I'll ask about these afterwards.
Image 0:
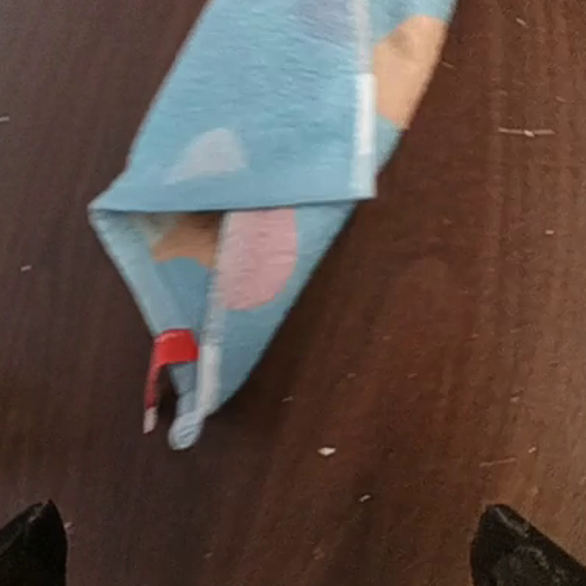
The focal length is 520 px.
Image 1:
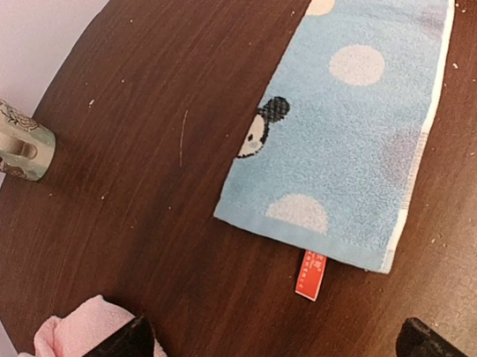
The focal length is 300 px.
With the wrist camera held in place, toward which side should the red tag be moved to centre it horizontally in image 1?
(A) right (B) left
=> (B) left
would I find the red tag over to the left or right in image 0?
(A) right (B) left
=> (B) left
